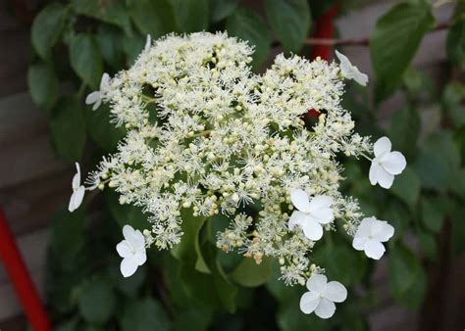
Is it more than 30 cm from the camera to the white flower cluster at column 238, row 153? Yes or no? Yes
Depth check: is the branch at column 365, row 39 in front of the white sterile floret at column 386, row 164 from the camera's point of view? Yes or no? No
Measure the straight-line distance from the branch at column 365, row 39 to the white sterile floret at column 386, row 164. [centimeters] 25
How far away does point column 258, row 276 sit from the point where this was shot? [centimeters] 63
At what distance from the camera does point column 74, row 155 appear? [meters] 0.74
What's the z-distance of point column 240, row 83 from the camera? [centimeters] 57
